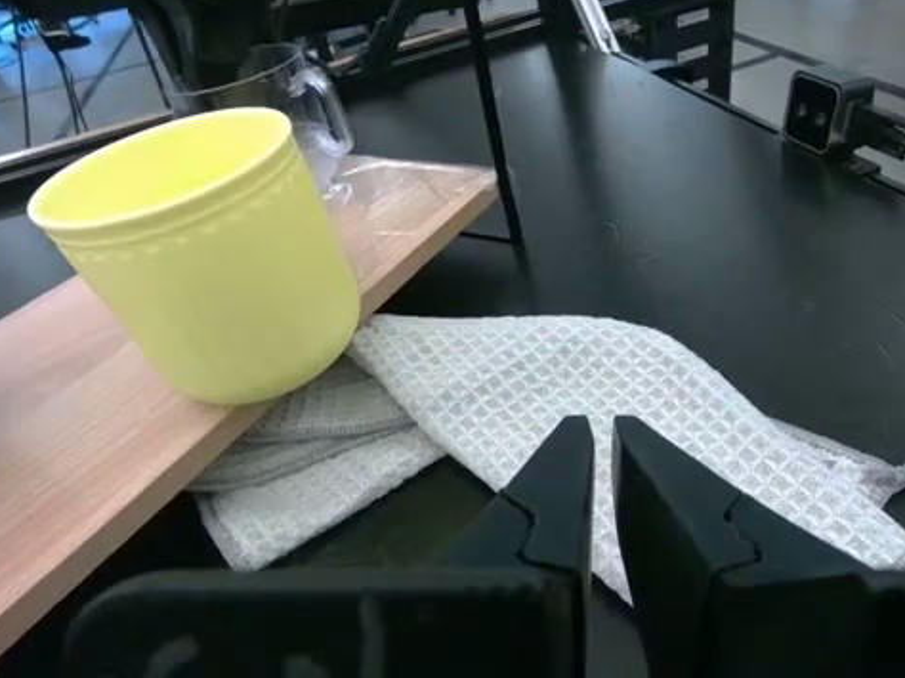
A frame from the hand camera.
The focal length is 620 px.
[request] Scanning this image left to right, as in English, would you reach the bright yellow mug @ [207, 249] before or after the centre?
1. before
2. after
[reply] 1.
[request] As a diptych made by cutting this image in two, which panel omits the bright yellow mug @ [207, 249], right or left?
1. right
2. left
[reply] 1.
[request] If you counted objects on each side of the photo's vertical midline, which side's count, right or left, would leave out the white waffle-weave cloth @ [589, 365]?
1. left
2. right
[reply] 1.
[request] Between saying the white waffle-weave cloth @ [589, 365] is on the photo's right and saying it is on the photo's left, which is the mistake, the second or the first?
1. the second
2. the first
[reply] 1.
